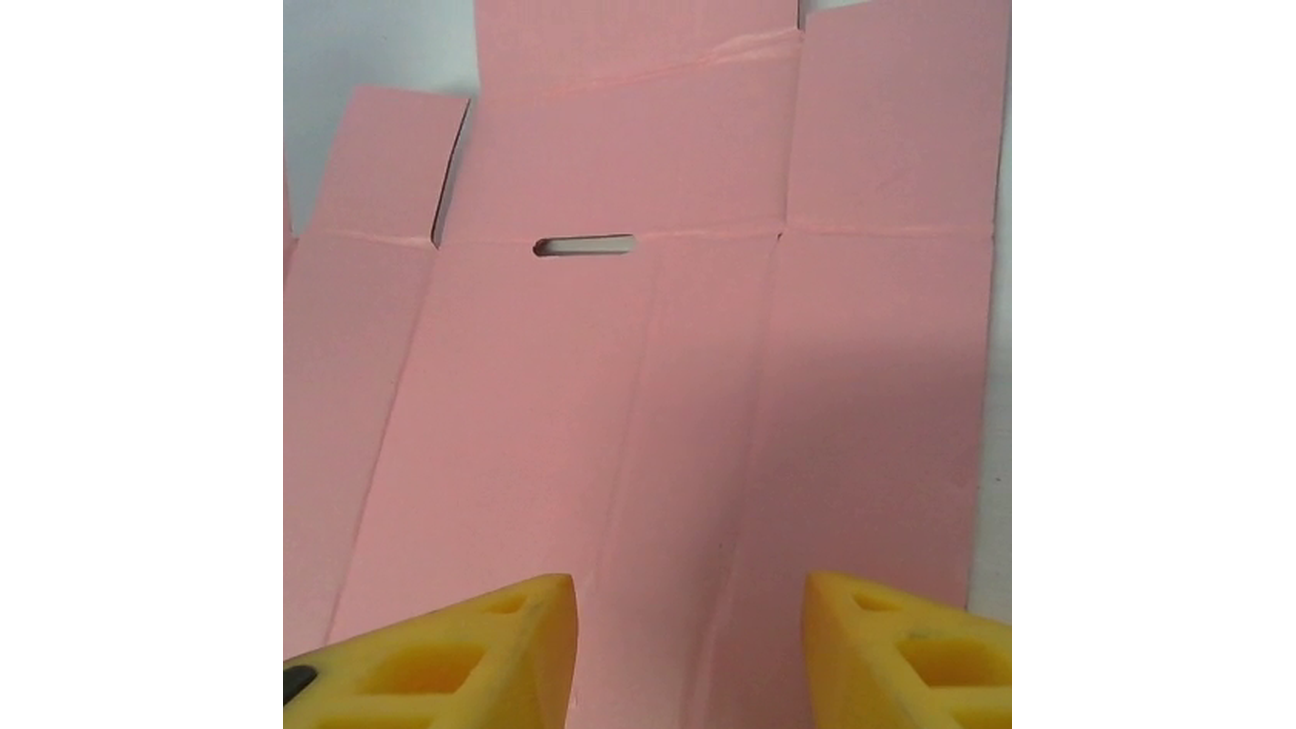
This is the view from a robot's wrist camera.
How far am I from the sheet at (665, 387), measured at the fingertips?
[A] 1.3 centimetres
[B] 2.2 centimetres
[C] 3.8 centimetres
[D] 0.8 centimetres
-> [C] 3.8 centimetres
